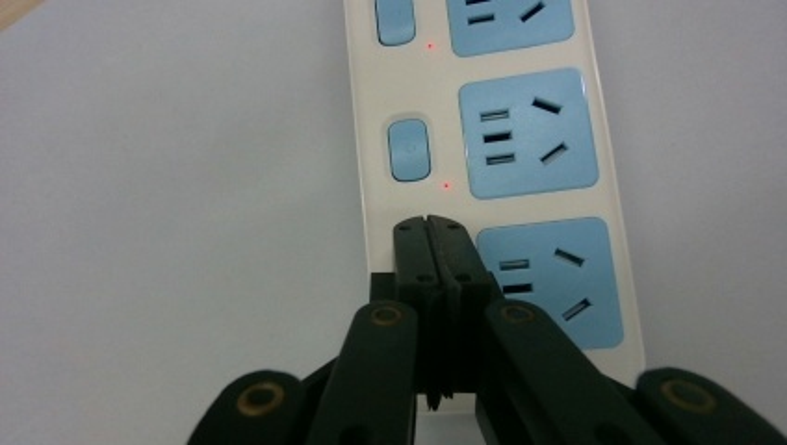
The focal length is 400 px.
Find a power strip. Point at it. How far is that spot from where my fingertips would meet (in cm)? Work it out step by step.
Where the fingertips would meet: pixel (427, 249), depth ≈ 11.4 cm
Power strip: pixel (485, 149), depth ≈ 11.3 cm
Ahead = object depth − fingertip depth = 11.3 − 11.4 = -0.1 cm
Right of the fingertips ≈ 1.6 cm
Down from the fingertips ≈ -2.8 cm
Total distance = √(ahead² + right² + down²) = √((-0.1)² + 1.6² + (-2.8)²) = 3.2 cm
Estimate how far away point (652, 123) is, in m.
0.135
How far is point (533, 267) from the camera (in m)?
0.108
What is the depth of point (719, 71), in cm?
13.4
